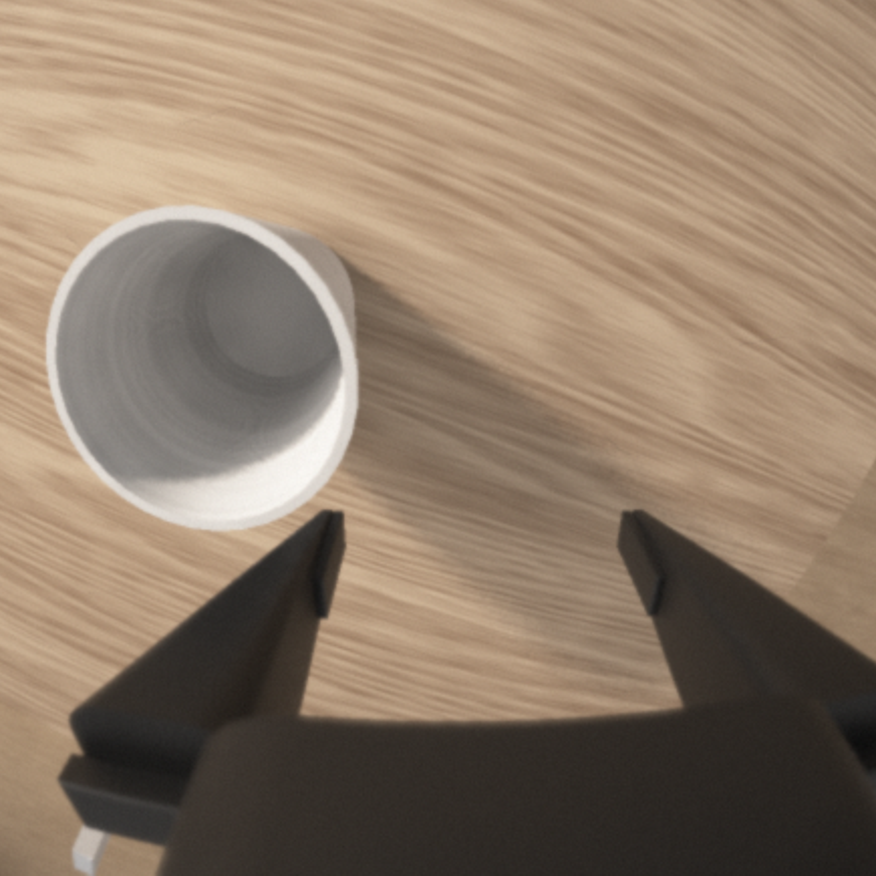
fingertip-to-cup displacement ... left 9 centimetres, up 2 centimetres and forward 7 centimetres
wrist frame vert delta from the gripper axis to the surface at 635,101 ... up 11 centimetres
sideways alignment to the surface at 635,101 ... right 6 centimetres
